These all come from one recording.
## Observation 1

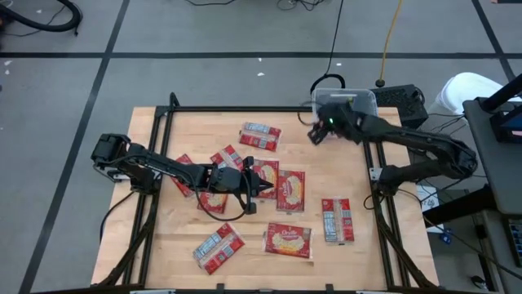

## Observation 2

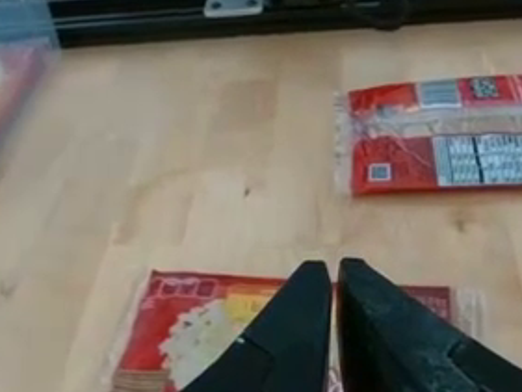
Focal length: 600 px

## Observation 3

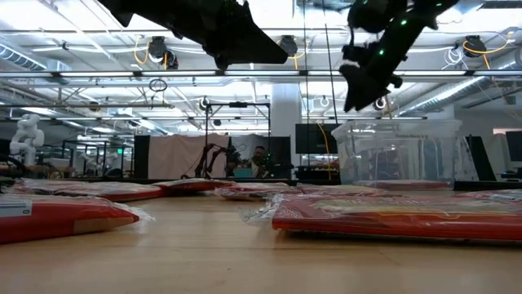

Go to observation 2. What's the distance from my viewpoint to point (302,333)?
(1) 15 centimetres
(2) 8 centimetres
(2)
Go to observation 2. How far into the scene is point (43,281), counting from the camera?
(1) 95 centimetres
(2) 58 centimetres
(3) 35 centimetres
(3)
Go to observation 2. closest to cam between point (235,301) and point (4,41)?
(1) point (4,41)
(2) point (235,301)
(2)
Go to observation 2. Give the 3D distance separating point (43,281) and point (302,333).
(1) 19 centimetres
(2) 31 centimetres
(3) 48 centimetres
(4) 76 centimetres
(2)
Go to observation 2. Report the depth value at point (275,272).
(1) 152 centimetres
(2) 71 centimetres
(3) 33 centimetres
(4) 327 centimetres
(3)
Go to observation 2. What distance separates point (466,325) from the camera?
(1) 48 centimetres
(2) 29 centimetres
(2)
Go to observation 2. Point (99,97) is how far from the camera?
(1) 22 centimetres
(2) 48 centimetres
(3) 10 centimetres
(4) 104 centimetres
(2)
